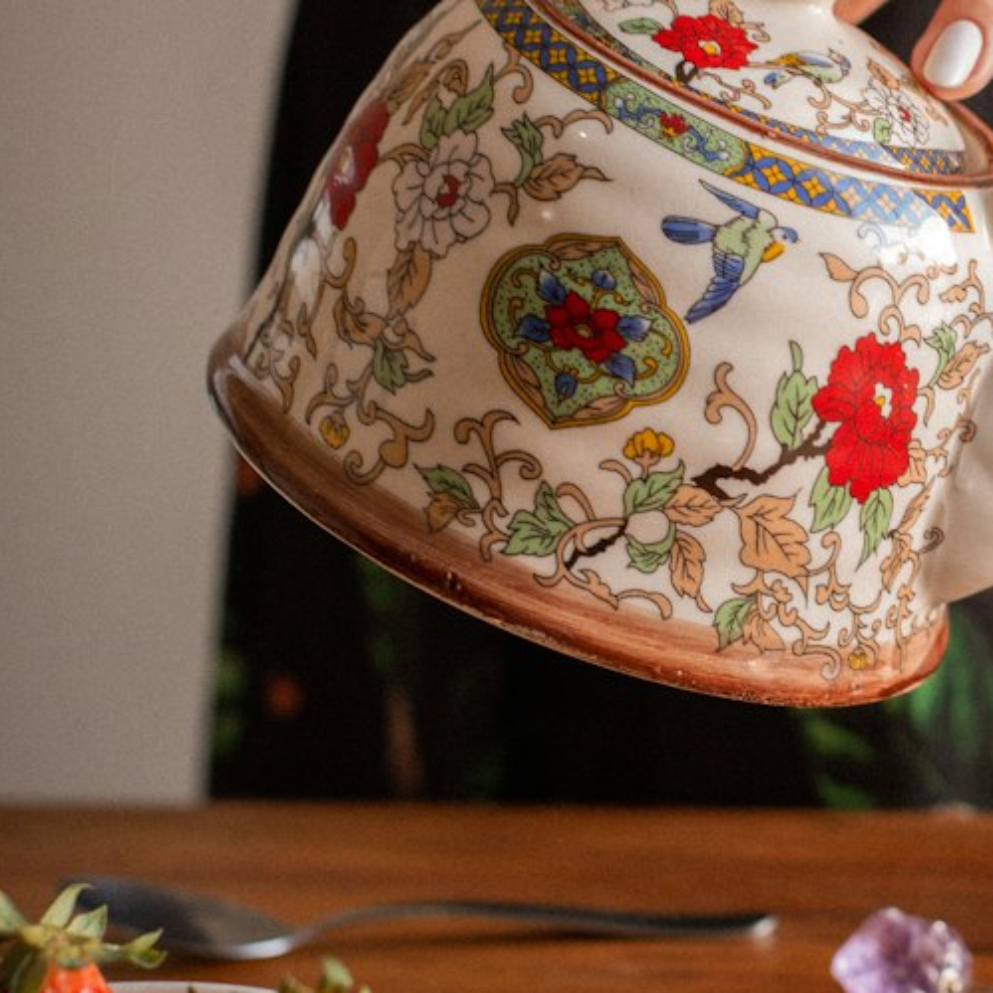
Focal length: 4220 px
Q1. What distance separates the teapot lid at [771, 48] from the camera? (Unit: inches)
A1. approximately 28.6 inches

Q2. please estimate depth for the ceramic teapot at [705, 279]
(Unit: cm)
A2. approximately 69.6 centimeters

